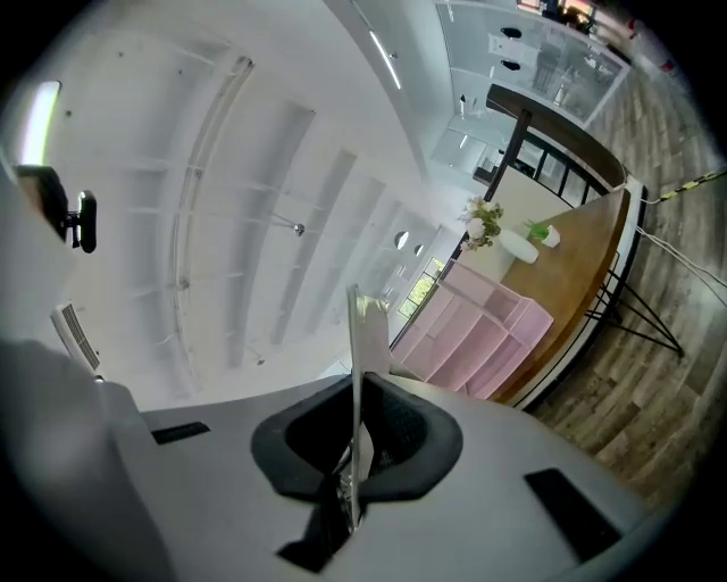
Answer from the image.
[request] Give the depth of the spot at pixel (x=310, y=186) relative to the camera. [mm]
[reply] 2684 millimetres from the camera.
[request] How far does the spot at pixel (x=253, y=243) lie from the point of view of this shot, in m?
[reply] About 2.471 metres from the camera.
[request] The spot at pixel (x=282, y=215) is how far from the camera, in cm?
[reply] 258.9 centimetres.
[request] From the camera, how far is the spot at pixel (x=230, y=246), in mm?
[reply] 2147 millimetres, roughly.
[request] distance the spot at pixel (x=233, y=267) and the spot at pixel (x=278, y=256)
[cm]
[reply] About 85.8 centimetres apart.
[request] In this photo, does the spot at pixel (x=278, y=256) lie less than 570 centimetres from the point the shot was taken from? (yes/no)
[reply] Yes.
